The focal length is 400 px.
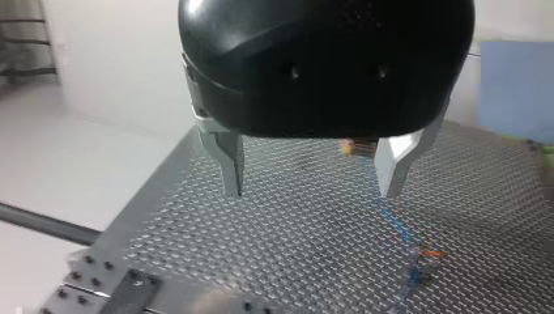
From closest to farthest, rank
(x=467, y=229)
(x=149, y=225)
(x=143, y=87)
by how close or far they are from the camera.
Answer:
1. (x=149, y=225)
2. (x=467, y=229)
3. (x=143, y=87)

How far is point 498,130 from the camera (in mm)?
1119

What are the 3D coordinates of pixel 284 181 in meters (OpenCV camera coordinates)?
(0.005, 0.023, 0.774)

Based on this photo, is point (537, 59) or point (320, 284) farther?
point (537, 59)

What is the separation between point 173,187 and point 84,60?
1.375 m

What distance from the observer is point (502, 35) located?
1.318 m

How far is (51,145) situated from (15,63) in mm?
664

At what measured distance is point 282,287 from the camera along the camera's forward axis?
587mm

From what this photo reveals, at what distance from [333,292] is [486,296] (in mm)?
243

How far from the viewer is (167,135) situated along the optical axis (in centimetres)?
192.2

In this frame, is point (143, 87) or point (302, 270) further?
point (143, 87)

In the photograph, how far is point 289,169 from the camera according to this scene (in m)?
0.802

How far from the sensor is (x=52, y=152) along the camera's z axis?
5.873ft

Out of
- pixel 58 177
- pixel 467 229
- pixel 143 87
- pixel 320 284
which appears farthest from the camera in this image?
pixel 143 87

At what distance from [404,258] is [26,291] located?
1.250 meters

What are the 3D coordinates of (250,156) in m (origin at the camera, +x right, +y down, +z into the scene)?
(-0.065, -0.027, 0.822)

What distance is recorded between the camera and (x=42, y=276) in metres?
1.354

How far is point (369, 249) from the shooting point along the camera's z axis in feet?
2.182

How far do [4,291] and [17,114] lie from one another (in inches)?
41.10

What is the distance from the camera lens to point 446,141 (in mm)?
957

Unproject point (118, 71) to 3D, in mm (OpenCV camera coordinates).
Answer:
(-726, -436, 1773)

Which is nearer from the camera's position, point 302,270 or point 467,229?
point 302,270

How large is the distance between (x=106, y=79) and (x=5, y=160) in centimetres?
55.3
